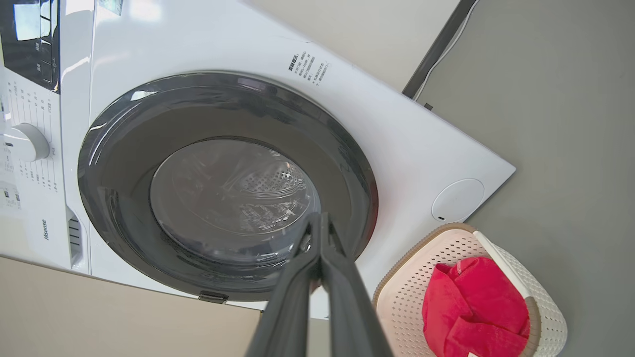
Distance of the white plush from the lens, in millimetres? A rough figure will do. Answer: no white plush in view
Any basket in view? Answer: yes
